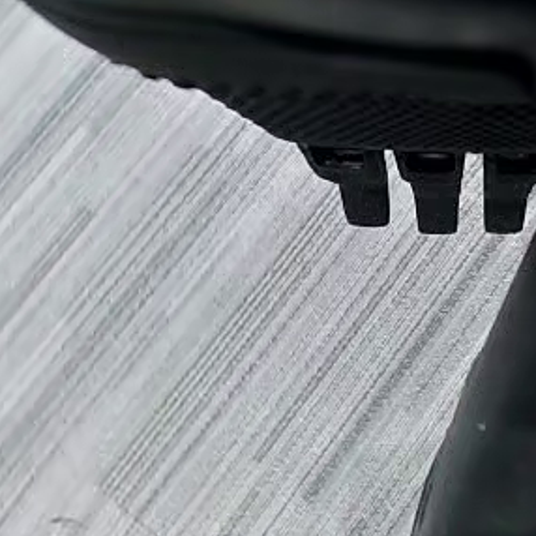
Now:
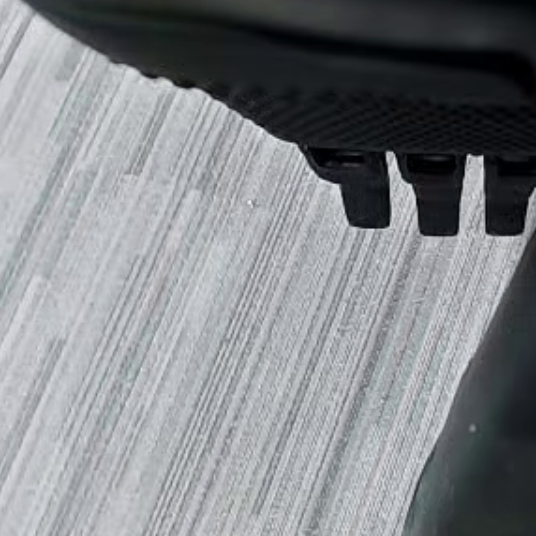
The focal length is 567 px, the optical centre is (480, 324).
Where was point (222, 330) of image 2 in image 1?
[271, 262]
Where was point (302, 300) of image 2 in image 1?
[365, 259]
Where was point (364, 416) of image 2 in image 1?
[397, 398]
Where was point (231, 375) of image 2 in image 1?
[269, 312]
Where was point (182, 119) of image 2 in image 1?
hidden
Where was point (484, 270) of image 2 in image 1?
out of view
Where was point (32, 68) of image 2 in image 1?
out of view
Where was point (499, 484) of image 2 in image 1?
on the gripper
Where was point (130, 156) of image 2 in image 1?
hidden
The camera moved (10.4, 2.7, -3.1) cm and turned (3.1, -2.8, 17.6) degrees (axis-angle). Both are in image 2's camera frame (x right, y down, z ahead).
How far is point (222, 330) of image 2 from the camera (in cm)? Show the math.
Match in image 1: (271, 262)
Lens distortion: small
Without the rotation = (271, 262) rotated by (-3.1, 2.8, -17.6) degrees = (298, 354)
Shift in x = 298 - 222 = 76 px
Pixels from centre = 298 - 480 = -182 px
Depth = (focal length * move right - pixels from centre * move ahead) / shift = (567 * 10.4 - (-182) * (-3.1)) / 76 = (5896.8 - 564.2) / 76 = 5332.6 / 76 = 70.2 cm
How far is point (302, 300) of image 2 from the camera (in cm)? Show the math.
Match in image 1: (365, 259)
Lens distortion: small
Without the rotation = (365, 259) rotated by (-3.1, 2.8, -17.6) degrees = (384, 323)
Shift in x = 384 - 302 = 82 px
Pixels from centre = 384 - 480 = -96 px
Depth = (focal length * move right - pixels from centre * move ahead) / shift = (567 * 10.4 - (-96) * (-3.1)) / 82 = (5896.8 - 297.6) / 82 = 5599.2 / 82 = 68.3 cm
